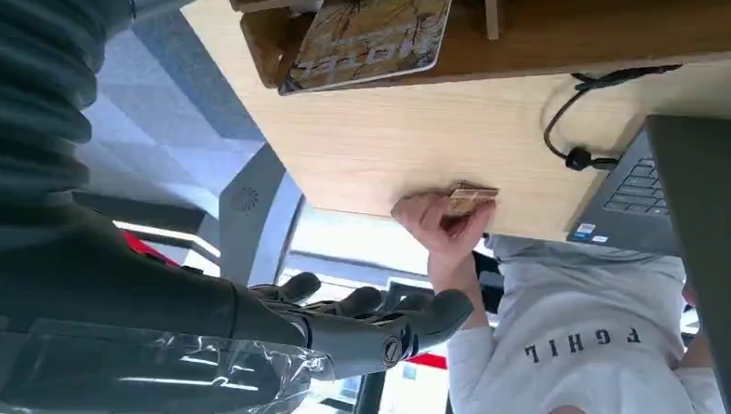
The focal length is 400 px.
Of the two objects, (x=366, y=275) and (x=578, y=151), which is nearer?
(x=578, y=151)

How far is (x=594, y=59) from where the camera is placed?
12.8 centimetres

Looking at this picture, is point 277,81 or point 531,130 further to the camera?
point 531,130

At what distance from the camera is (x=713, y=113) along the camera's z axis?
30.5 cm

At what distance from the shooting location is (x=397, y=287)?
3404mm

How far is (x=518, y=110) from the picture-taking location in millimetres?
352

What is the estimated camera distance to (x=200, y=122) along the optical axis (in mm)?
2028

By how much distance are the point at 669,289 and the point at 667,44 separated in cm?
83.2

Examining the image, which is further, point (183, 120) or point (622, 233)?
point (183, 120)

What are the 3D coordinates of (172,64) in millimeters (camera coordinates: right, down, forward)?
(-808, -596, 1661)

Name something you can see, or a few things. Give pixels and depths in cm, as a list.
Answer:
- glossy printed card [369, 33]: 13.1 cm

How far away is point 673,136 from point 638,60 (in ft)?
0.757

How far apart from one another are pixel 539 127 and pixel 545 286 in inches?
21.89

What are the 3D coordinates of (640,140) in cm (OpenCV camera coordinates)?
(23.1, -5.6, 33.7)

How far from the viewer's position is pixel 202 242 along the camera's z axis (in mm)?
3268

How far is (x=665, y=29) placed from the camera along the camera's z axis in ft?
0.411

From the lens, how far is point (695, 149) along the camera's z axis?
0.948 feet

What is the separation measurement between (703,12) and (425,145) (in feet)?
1.039
